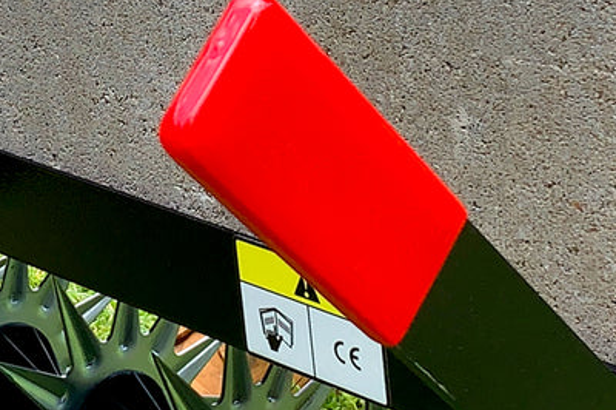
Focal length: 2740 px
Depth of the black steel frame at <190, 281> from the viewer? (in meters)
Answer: 1.198 meters
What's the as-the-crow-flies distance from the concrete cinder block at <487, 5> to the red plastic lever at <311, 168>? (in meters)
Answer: 0.239 meters
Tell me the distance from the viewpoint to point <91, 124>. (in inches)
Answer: 50.9 inches
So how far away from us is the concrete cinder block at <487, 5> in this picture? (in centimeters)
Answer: 110.8 centimeters
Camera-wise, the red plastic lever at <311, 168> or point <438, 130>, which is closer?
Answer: the red plastic lever at <311, 168>
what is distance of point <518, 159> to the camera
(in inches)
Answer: 44.2 inches
